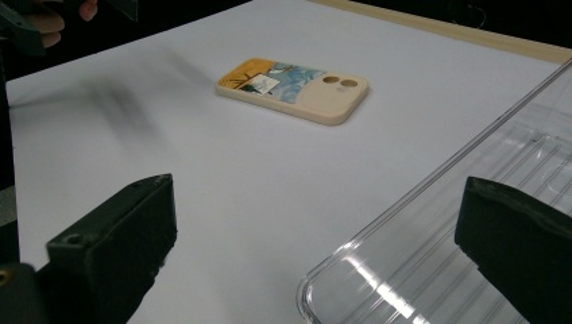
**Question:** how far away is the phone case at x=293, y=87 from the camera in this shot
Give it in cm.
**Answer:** 31.6 centimetres

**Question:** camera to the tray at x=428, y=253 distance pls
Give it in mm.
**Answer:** 177 millimetres

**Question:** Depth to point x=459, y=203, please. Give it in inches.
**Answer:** 7.8 inches

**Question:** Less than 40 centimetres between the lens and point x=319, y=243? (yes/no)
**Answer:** yes

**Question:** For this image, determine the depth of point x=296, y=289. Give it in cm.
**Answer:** 17.4 centimetres

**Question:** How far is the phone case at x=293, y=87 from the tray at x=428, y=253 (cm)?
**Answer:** 20.9 centimetres

